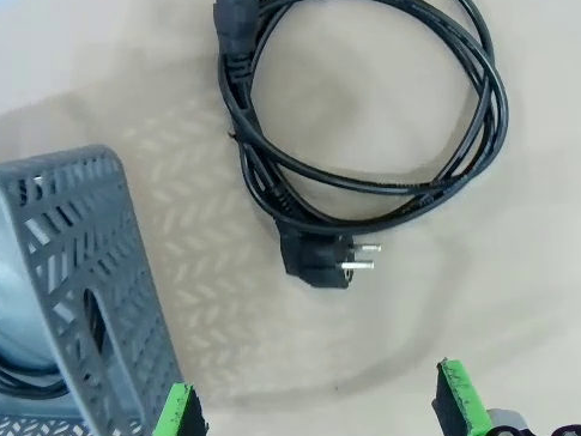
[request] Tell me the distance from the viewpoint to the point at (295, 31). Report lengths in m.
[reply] 0.225m.
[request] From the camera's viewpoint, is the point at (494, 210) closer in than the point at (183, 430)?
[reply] No.
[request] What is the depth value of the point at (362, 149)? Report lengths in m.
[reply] 0.243m.
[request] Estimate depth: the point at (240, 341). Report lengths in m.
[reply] 0.279m.
